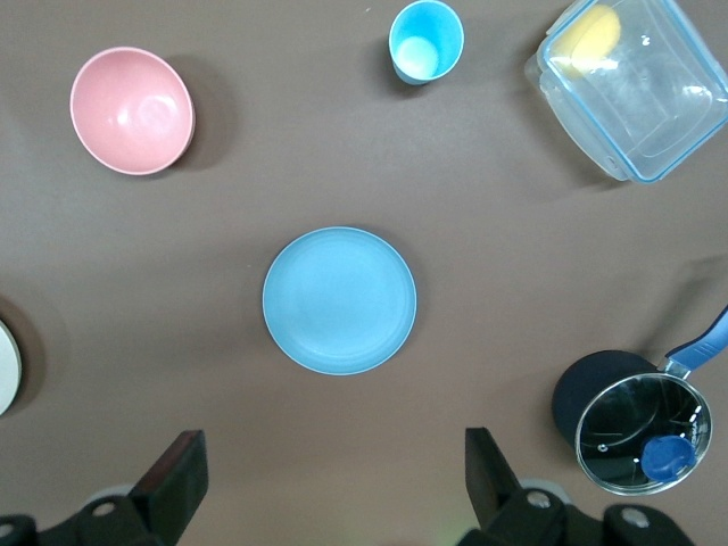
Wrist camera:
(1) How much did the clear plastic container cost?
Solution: The photo can't tell us what the container cost.
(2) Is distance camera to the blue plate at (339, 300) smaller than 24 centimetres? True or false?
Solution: False
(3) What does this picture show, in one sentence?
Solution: Two black gripper fingers reach over a grayish-brown surface holding a pink bowl, a blue cup, a blue plate, a clear container with something yellow in it, a dark pot with a glass lid, and part of a white round object.
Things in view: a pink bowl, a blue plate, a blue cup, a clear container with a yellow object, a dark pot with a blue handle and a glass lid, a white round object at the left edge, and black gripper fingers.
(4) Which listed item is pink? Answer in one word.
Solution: Bowl
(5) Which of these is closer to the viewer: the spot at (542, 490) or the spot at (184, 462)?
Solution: The spot at (542, 490)
